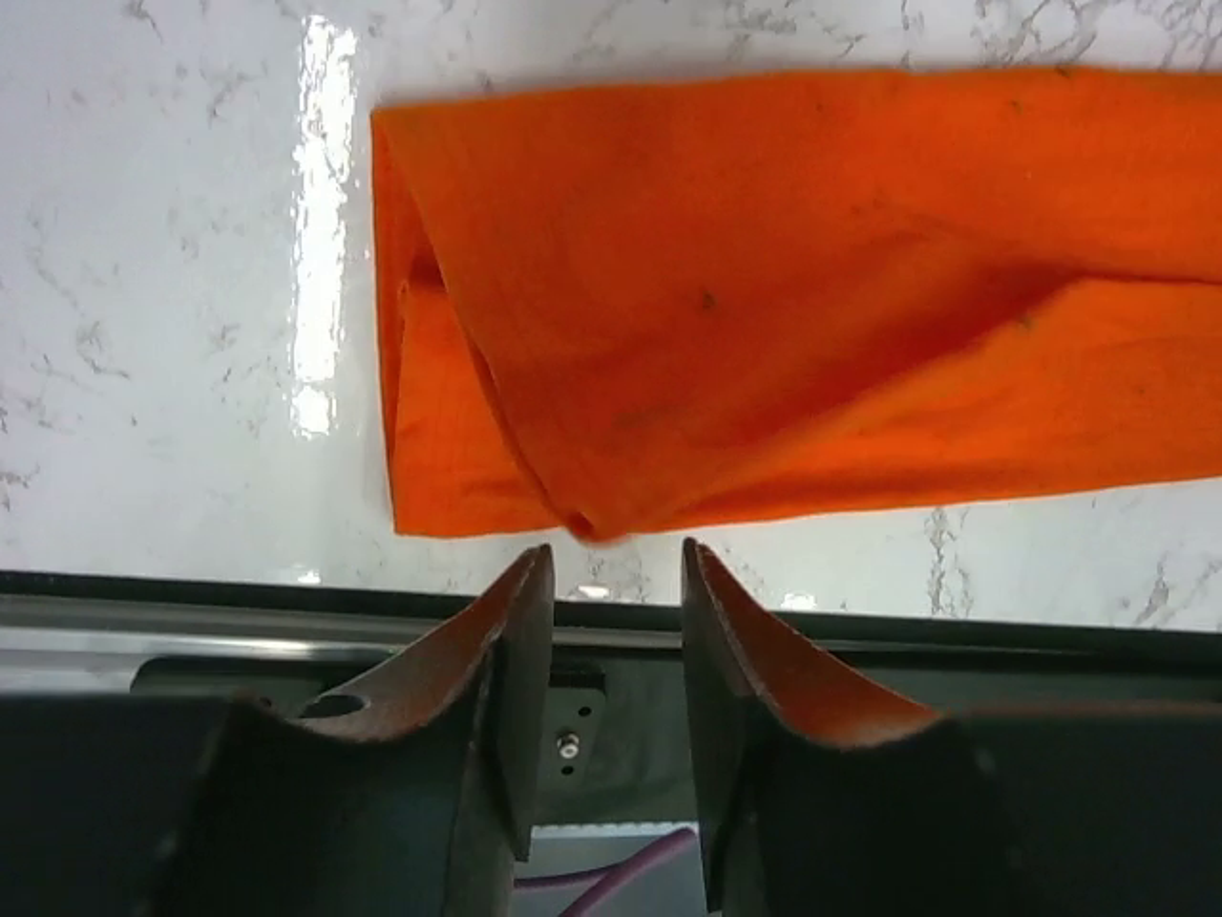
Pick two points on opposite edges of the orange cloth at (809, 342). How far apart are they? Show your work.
True span ≈ 17.0 cm
Endpoints: (790, 75), (821, 510)
Span in pixels = √((821 - 790)² + (510 - 75)²) = 436 px
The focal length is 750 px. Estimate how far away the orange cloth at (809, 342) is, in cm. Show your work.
Distance from the camera = focal length × true span / span in pixels = 750 × 17.0 / 436 = 29.2 cm
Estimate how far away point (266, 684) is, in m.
0.31
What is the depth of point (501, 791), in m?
0.08
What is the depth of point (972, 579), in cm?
38.1
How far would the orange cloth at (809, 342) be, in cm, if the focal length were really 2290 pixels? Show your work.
Distance from the camera = focal length × true span / span in pixels = 2290 × 17.0 / 436 = 89.3 cm
